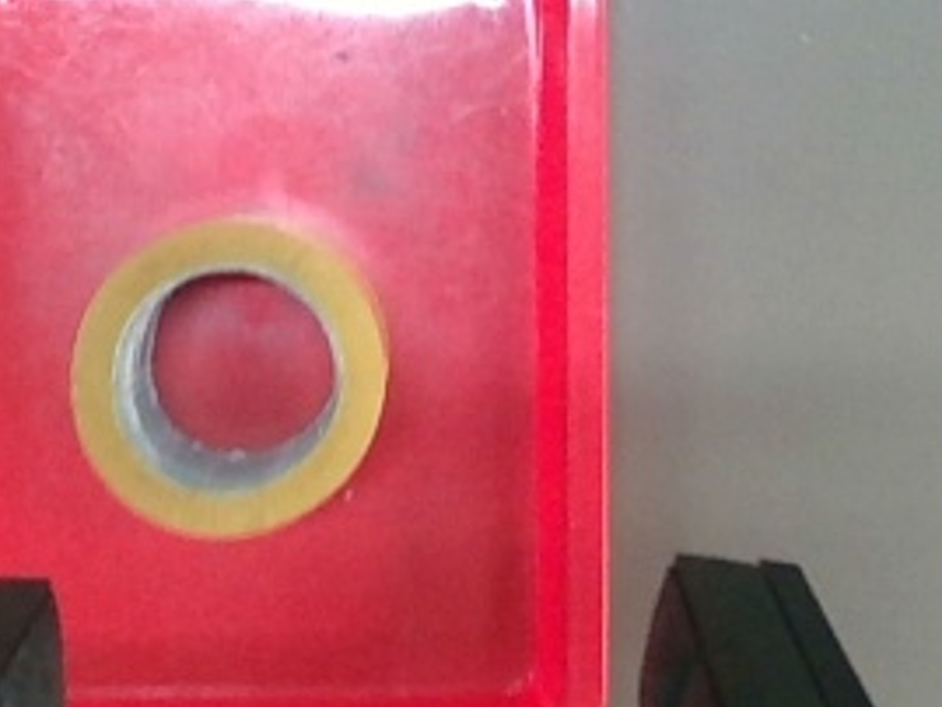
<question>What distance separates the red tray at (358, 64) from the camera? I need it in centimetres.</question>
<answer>52.0 centimetres</answer>
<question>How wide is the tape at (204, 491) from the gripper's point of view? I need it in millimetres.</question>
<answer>111 millimetres</answer>
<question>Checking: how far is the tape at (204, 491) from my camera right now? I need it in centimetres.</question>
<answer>48.0 centimetres</answer>
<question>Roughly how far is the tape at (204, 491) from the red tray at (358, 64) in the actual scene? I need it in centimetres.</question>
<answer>16.8 centimetres</answer>
